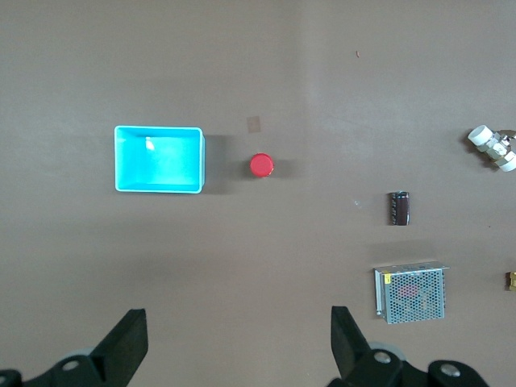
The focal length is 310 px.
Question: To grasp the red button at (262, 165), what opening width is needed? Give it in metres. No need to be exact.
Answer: About 0.04 metres

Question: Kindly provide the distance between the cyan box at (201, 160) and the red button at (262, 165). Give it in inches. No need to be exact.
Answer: About 4 inches

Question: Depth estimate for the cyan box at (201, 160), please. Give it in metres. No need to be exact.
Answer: About 0.53 metres

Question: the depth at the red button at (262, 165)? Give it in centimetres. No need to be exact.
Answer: About 51 centimetres

